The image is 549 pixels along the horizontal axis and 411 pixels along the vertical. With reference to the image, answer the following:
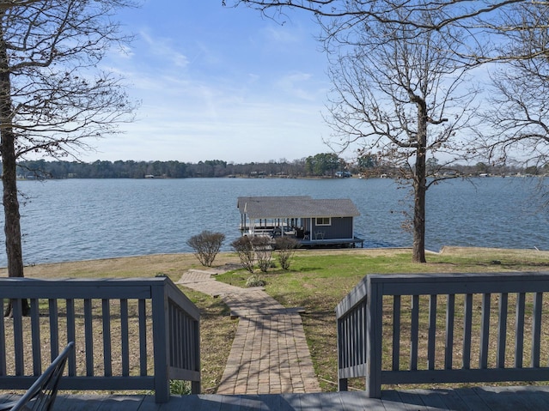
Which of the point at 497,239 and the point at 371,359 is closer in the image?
the point at 371,359

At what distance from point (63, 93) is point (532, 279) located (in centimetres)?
705

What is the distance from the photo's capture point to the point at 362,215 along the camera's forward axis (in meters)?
45.4

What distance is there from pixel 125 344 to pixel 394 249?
21980 mm

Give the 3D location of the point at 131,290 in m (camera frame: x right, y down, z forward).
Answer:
(-0.92, 0.55, 2.66)

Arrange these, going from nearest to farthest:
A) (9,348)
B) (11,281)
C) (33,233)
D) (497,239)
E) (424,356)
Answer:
(11,281) → (424,356) → (9,348) → (497,239) → (33,233)

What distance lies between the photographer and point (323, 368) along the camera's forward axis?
4961 millimetres

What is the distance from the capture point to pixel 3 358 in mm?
2781

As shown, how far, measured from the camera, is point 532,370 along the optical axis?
2.88 meters

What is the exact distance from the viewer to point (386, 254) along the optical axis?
1899cm

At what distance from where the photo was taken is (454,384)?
427 centimetres

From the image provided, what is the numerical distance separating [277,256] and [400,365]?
38.8ft

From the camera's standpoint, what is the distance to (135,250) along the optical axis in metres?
27.9

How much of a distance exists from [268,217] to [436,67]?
65.7 feet

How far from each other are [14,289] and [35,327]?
281 mm

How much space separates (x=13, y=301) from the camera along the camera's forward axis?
2.76 meters

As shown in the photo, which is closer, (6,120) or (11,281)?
(11,281)

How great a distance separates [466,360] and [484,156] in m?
9.29

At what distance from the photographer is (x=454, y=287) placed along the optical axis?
8.77 ft

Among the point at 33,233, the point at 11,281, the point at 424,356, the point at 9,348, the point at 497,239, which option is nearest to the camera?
the point at 11,281

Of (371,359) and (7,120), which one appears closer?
(371,359)

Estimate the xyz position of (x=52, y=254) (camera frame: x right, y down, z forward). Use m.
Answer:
(-14.50, 3.21, 27.14)

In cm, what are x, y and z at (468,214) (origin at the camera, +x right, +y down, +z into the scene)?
(2030, 99, 4343)
